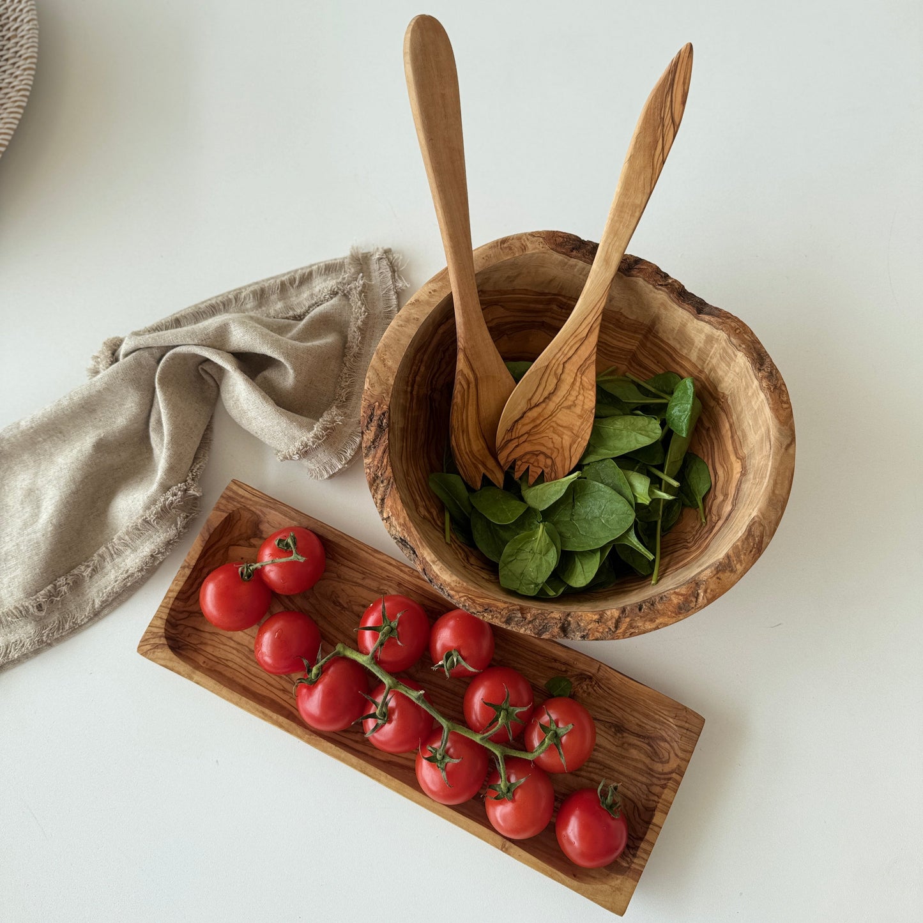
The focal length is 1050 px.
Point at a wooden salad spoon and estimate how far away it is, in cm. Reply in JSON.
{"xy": [456, 241], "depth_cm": 49.4}
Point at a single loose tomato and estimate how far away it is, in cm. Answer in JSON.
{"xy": [591, 827], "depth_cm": 56.4}
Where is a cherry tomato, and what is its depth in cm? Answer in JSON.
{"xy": [522, 801], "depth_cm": 56.6}
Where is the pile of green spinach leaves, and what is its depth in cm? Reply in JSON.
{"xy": [593, 495], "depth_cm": 53.5}
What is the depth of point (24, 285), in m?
0.669
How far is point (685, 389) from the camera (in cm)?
53.9
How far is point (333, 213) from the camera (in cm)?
66.4
